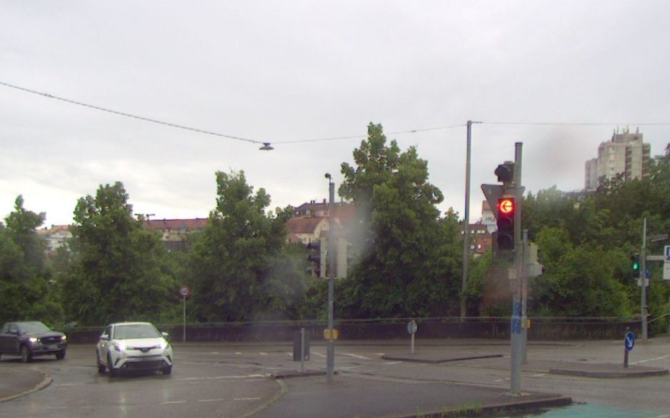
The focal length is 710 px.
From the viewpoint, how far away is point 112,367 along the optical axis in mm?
19339

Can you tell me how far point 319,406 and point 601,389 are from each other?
5932 mm

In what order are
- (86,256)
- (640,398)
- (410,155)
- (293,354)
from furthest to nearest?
(86,256) > (410,155) > (293,354) > (640,398)

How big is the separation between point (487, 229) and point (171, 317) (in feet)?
102

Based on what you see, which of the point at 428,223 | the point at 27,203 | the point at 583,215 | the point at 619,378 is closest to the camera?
the point at 619,378

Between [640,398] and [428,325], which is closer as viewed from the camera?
[640,398]

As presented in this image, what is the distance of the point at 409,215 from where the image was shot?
33298mm

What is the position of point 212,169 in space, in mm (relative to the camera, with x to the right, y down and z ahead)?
(-6935, -2140, 40206)

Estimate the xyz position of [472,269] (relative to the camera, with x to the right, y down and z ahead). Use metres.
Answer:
(6.00, 2.59, 31.52)

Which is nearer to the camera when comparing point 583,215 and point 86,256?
point 86,256

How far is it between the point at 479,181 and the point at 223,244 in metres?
30.8

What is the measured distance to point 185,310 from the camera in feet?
135

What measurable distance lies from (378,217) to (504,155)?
20865 millimetres

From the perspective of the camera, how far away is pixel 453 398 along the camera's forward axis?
1000 cm

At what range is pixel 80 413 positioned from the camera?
34.1ft

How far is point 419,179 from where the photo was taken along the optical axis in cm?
3554

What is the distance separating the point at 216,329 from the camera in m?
38.7

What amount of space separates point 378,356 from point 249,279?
717 inches

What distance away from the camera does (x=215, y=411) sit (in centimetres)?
1017

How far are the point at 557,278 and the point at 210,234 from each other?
1912cm

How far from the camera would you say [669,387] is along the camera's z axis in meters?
12.3

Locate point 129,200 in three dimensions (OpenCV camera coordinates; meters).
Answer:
(-13.31, -0.49, 45.57)

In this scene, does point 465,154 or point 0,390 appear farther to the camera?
point 465,154
